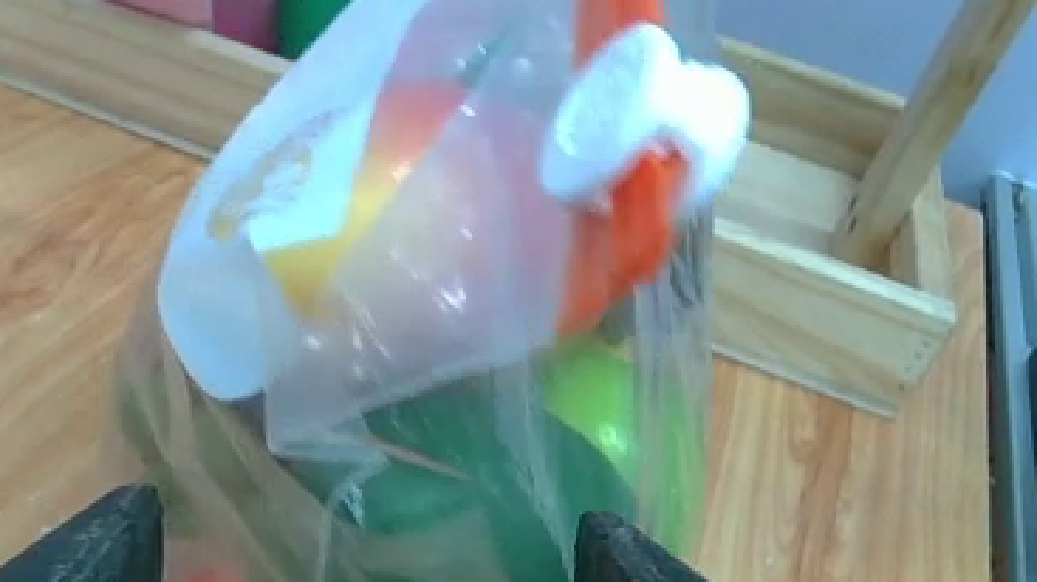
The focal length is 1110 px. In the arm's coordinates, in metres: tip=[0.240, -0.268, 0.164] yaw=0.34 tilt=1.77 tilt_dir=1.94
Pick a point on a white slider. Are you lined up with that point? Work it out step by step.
White slider: pixel (651, 122)
Going straight down, the gripper lands at: (365, 522)
Offset right in the picture ≈ 0.011 m
Offset up in the picture ≈ -0.026 m (measured parallel to the ground, though from here the point appears above the landing spot)
Picture right, in the arm's axes = (cos(yaw), sin(yaw)) = (cos(0.34), sin(0.34)) = (0.943, 0.333)
Picture up, in the arm's axes = (-sin(yaw), cos(yaw)) = (-0.333, 0.943)
Move = offset right * picture right + offset up * picture up = 0.011 * (0.943, 0.333) + (-0.026) * (-0.333, 0.943) = (0.019, -0.021) m
New position = tip + move = (0.240, -0.268) + (0.019, -0.021) = (0.259, -0.289) m
Distance to move = sqrt(0.019^2 + (-0.021)^2) = 0.028 m
Lined up (within 0.02 m)? 0.028 >= 0.02, so no
